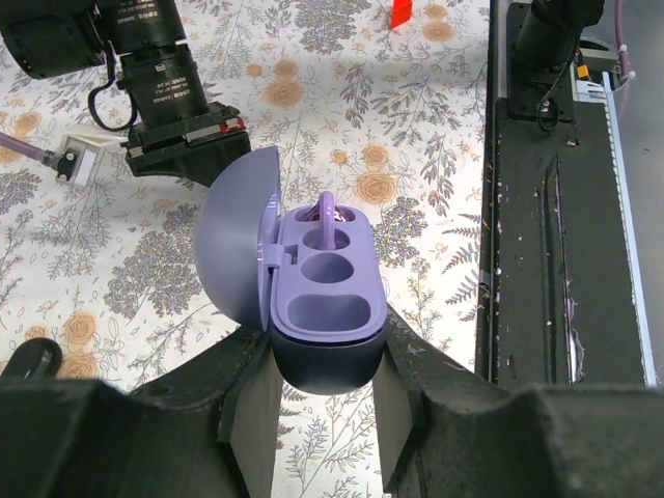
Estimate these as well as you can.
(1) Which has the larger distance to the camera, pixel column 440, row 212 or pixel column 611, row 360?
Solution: Pixel column 440, row 212.
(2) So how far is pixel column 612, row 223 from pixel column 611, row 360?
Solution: About 13.9 cm.
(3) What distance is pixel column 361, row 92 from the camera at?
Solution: About 52.7 cm.
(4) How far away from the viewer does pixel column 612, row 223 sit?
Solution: About 42.9 cm.
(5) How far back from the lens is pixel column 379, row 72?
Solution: About 54.2 cm.
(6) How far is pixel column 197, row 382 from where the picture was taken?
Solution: About 7.8 cm.
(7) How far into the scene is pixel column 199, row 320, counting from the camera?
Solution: About 39.9 cm.
